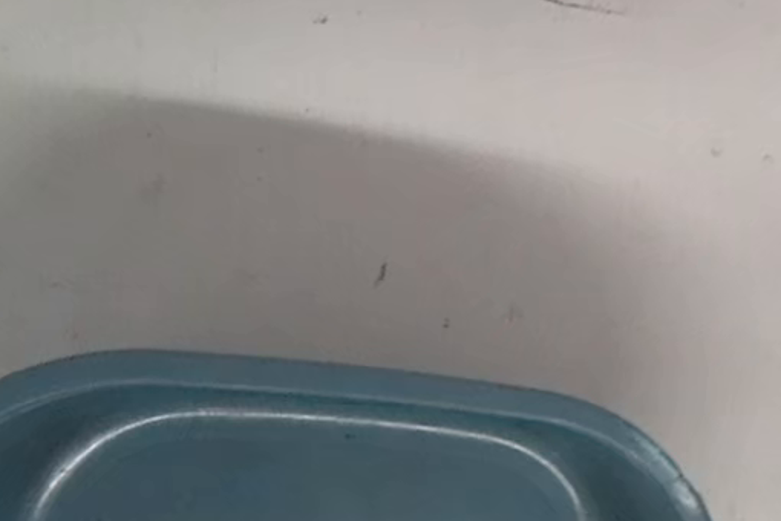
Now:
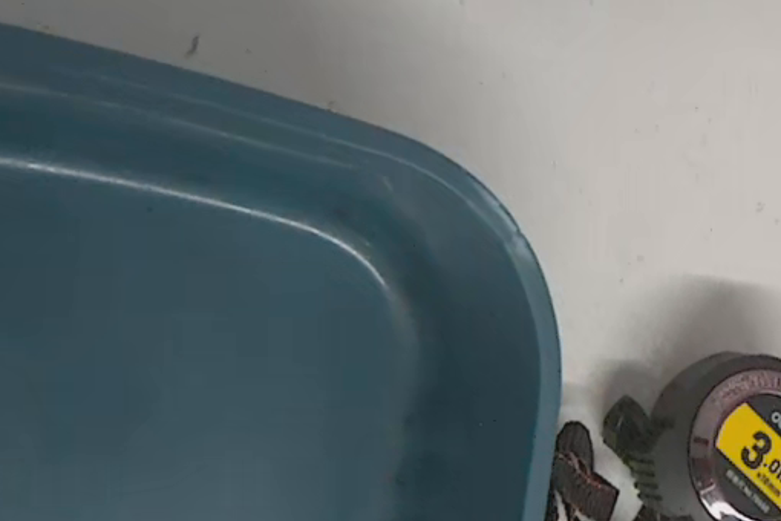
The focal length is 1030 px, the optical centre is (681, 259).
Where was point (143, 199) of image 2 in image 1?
[340, 427]
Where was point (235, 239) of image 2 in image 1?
[425, 454]
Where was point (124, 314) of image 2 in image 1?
out of view
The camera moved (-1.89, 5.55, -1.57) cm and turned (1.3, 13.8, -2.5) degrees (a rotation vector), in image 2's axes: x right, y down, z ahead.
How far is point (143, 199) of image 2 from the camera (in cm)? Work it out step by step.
In image 1: (340, 427)
Lens distortion: small, but non-square pixels can throw off triangulation
Estimated depth ~ 25.4 cm
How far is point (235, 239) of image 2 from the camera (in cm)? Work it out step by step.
In image 1: (425, 454)
Lens distortion: small, but non-square pixels can throw off triangulation
Estimated depth ~ 26.6 cm
